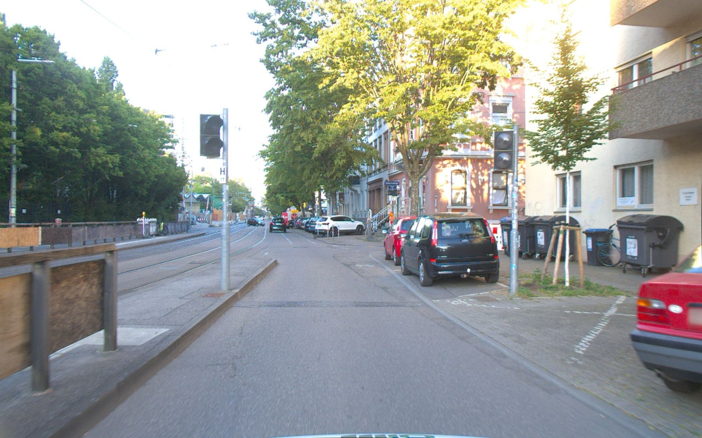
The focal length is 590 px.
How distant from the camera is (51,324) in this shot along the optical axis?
4672 mm

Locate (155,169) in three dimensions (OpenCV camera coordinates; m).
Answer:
(-19.69, -4.32, 57.62)

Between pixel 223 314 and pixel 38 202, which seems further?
pixel 38 202

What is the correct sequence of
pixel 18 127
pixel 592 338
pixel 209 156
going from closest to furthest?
pixel 592 338 → pixel 209 156 → pixel 18 127

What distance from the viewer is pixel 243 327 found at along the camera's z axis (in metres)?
8.15

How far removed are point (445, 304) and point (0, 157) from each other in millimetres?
37778

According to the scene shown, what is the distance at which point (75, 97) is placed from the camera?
146 feet

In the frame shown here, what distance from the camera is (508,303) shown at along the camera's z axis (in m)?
10.5

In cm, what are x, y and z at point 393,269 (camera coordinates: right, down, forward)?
(110, 152, 1748)

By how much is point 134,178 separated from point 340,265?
4484 centimetres

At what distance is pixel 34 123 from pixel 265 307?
136 ft

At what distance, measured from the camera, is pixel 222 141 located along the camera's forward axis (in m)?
10.8

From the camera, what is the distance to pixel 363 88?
81.5 feet

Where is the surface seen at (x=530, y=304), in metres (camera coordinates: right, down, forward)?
(3.05, 1.49, 10.37)

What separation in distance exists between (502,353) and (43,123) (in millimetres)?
45232

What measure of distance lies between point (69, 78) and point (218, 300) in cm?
4265

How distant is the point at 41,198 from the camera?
147 feet

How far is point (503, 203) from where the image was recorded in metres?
35.5

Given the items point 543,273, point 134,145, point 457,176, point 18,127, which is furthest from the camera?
point 134,145

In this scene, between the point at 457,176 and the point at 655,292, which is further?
the point at 457,176

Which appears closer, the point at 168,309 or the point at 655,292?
the point at 655,292

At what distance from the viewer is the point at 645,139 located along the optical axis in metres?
16.0

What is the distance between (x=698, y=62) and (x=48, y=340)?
606 inches
